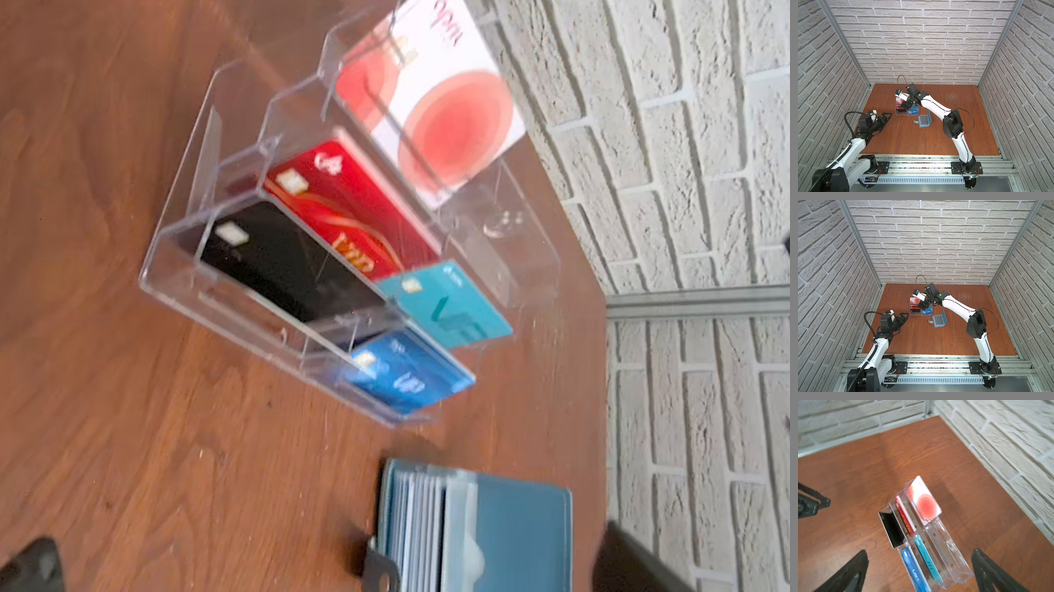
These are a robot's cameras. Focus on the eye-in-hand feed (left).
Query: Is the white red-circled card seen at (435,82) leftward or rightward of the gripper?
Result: I'd say right.
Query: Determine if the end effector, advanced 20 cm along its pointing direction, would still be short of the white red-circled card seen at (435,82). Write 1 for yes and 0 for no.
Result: 0
